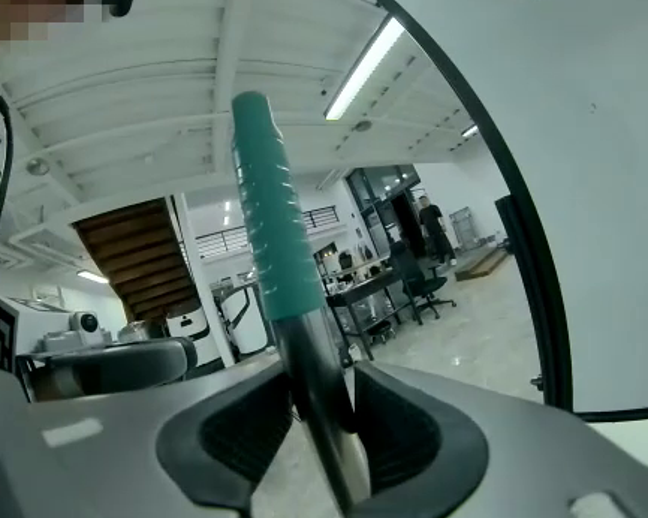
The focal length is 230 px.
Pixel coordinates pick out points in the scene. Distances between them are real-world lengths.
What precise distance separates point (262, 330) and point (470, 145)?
531.9 centimetres

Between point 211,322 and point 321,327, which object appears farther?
point 211,322

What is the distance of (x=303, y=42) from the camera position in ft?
4.42

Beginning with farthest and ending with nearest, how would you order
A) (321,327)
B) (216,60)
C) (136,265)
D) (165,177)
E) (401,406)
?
(136,265) → (165,177) → (216,60) → (321,327) → (401,406)

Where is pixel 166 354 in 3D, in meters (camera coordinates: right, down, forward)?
(-0.100, 0.062, 0.122)

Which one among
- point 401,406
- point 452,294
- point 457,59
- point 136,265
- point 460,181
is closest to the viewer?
point 401,406

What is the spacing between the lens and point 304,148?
2.98 m

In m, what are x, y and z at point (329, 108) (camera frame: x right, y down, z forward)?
(0.055, -1.409, 1.868)

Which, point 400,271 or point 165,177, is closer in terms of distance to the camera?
point 165,177

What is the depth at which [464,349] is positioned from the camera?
1.87m

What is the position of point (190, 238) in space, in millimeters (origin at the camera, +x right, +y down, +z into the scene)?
(-1605, -233, 2488)

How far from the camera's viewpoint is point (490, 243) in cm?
443.9

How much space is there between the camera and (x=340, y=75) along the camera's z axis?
182.9cm

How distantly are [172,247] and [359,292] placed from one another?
2.71m

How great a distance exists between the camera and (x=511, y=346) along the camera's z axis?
1.54 meters

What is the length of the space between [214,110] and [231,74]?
1.516ft

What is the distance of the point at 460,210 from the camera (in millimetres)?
4657

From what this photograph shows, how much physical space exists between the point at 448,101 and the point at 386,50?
217.7 cm

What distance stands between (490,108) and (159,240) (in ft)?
11.81

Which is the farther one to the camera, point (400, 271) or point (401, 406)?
point (400, 271)

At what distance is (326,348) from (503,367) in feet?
6.69

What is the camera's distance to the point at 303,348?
0.267 feet

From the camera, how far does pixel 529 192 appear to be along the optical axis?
190 millimetres
